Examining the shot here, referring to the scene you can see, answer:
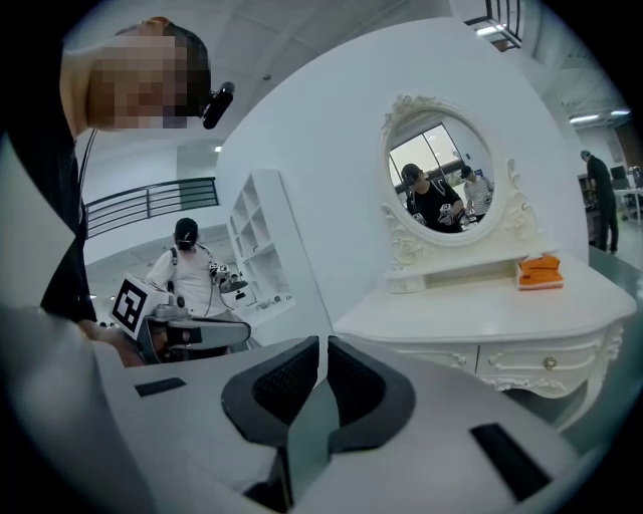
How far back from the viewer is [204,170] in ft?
9.958

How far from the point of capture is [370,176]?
28.09 inches

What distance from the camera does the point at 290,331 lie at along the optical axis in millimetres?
1060

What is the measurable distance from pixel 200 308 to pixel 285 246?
31.86 inches

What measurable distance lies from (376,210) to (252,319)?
112.6 cm

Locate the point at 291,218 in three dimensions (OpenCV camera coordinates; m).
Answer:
(-0.254, -0.354, 1.228)

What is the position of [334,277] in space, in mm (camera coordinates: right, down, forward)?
(87, 125, 1105)

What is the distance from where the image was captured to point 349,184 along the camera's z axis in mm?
813

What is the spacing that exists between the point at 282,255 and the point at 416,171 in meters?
0.995

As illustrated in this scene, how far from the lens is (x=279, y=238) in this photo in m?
1.134

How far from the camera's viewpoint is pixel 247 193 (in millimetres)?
1256

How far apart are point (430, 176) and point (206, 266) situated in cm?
153.4

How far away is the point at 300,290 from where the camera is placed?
46.25 inches

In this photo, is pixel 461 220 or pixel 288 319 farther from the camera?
pixel 288 319

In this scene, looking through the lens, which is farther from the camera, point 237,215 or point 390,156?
point 237,215

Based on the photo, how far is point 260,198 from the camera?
1.086 metres

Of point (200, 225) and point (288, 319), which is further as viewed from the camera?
point (200, 225)
